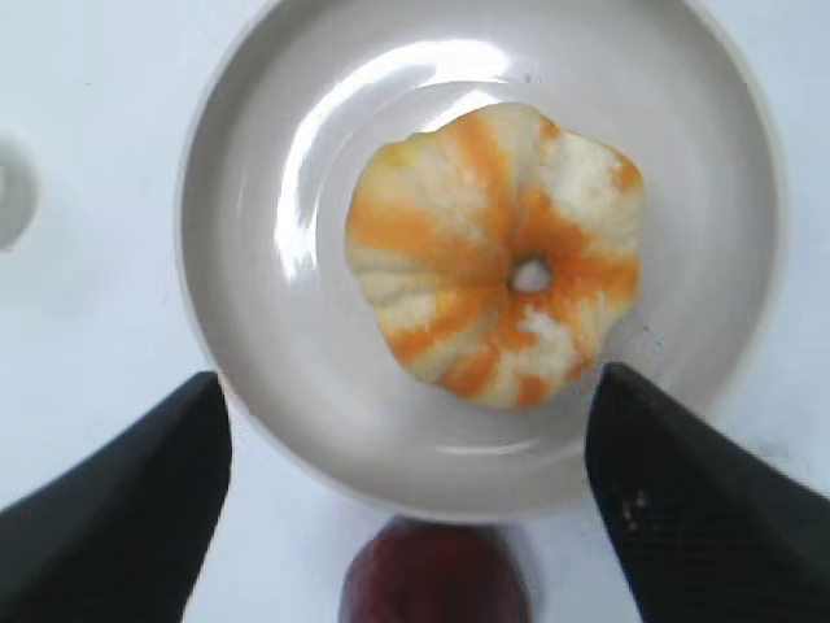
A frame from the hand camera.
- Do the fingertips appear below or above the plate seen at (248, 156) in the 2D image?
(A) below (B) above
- A
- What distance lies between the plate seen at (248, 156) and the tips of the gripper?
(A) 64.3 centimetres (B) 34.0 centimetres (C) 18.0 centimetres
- C
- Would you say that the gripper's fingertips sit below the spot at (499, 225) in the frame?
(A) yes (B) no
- A
